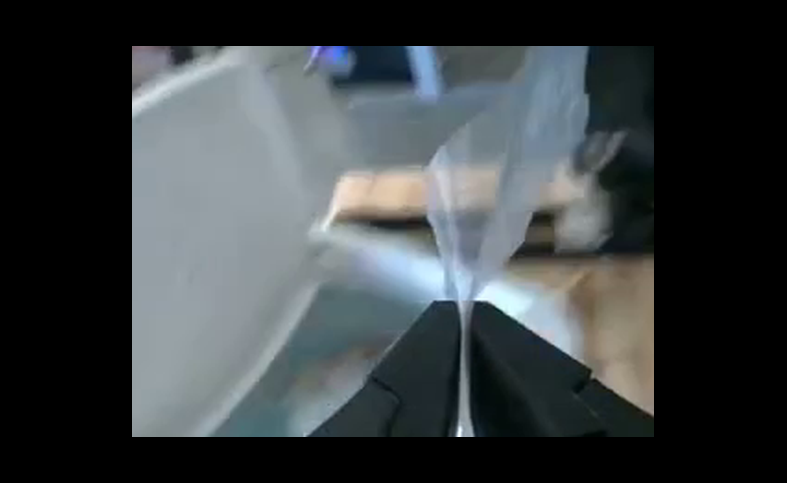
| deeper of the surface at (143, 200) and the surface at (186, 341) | the surface at (186, 341) |
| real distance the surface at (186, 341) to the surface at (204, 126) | 11.0 cm |
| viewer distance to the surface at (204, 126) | 27.1 cm |
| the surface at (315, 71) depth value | 291.6 cm |
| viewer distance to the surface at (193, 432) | 32.7 cm |
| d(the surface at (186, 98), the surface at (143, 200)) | 4.8 cm |
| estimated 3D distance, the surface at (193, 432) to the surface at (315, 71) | 276.8 cm |
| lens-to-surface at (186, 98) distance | 25.7 cm |
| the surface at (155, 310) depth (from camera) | 28.5 cm |
